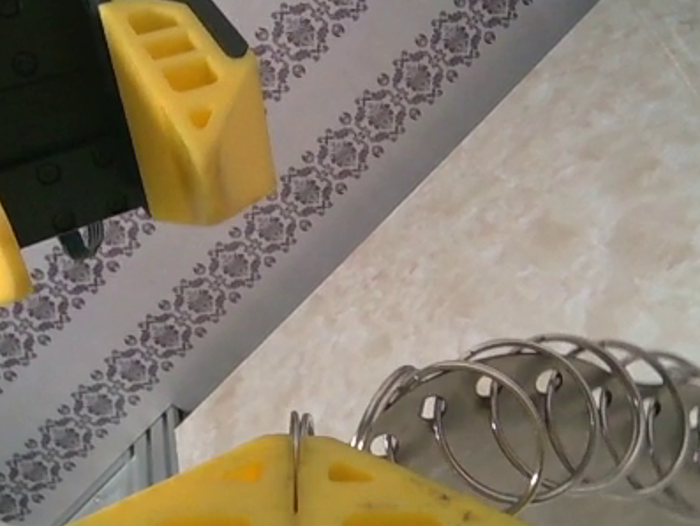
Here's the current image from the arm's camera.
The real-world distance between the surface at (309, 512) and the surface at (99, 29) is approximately 135 mm.
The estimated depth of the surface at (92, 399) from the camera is 820 mm.
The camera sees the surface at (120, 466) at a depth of 844 mm.
